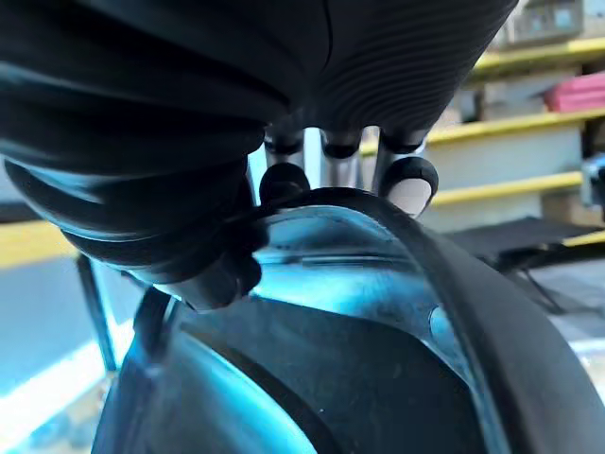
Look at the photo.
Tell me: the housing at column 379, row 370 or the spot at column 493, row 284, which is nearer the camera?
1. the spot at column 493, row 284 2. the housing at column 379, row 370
1.
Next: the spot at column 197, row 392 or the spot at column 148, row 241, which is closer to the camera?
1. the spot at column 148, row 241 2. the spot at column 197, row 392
1.
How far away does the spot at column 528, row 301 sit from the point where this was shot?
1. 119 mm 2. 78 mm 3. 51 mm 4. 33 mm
2.
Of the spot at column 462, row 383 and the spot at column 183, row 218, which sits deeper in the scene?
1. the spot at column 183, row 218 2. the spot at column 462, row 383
2.
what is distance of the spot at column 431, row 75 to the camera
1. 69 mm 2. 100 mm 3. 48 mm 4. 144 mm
1.
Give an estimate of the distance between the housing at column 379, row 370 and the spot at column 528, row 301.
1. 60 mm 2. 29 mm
1.
